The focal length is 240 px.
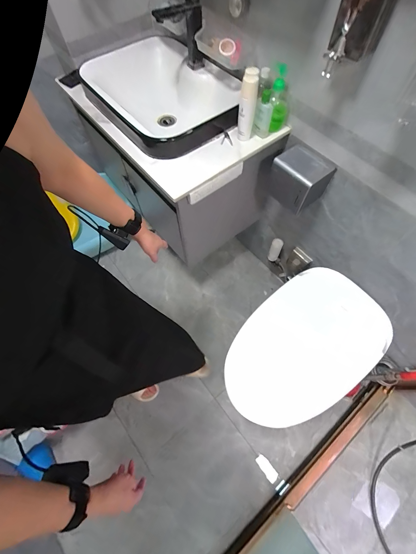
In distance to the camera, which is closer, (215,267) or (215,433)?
(215,433)

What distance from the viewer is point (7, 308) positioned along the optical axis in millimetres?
238

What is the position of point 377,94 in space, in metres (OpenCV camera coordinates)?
(0.377, -0.408, 0.544)

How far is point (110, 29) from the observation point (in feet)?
3.027

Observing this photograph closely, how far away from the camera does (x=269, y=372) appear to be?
87.4 centimetres

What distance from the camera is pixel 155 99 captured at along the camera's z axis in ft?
3.305

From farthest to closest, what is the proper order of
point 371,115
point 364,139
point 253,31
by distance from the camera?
point 253,31
point 364,139
point 371,115

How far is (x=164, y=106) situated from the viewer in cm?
100.6

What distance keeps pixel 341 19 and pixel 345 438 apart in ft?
4.678

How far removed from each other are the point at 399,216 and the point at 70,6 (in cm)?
130.9

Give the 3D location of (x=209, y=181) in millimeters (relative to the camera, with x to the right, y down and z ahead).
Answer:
(4, -280, 712)

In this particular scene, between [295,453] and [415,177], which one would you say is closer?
[415,177]

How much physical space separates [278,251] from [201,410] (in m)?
0.854

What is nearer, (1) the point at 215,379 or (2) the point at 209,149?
(2) the point at 209,149

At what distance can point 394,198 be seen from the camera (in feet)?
2.232

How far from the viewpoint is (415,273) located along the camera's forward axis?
30.91 inches

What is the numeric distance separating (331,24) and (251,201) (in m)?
0.552

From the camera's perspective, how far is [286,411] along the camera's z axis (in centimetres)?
79.3

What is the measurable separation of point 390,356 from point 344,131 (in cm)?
92.8

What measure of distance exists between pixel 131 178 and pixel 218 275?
726 millimetres

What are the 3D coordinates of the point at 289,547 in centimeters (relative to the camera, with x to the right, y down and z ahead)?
(31.5, 104.5, 94.5)

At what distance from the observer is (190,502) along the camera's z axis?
40.74 inches

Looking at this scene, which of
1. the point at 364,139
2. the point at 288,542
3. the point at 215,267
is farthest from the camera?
the point at 215,267
